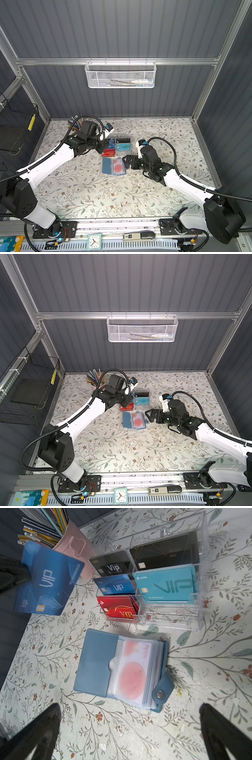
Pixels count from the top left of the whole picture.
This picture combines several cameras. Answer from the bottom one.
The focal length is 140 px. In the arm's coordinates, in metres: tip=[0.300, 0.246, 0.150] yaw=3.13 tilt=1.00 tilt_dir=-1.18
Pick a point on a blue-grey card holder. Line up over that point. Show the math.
Blue-grey card holder: at (96, 663)
Going straight down, the gripper lands at: (180, 704)
Error right in the picture: about -0.125 m
Error up in the picture: about 0.061 m
Picture right, in the arm's axes = (cos(yaw), sin(yaw)) = (cos(3.13), sin(3.13)) = (-1.000, 0.012)
Picture up, in the arm's axes = (-sin(yaw), cos(yaw)) = (-0.012, -1.000)
Move = error right * picture right + error up * picture up = -0.125 * (-1.000, 0.012) + 0.061 * (-0.012, -1.000) = (0.124, -0.062) m
New position = tip + move = (0.300, 0.246) + (0.124, -0.062) = (0.424, 0.184) m
Distance to move = sqrt(0.124^2 + (-0.062)^2) = 0.139 m
Lined up before moving (within 0.02 m)? 0.139 >= 0.02, so no
